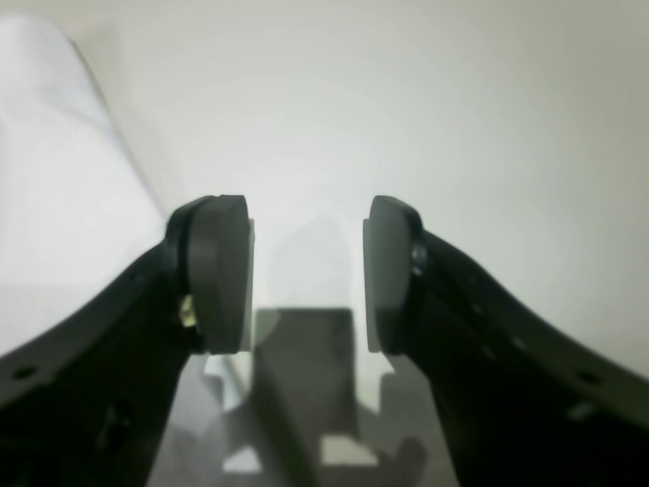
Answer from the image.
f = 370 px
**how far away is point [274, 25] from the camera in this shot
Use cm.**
15.5

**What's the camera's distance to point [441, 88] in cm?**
15.2

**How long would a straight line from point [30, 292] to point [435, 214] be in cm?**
15.4

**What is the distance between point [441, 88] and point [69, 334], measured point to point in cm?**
15.0

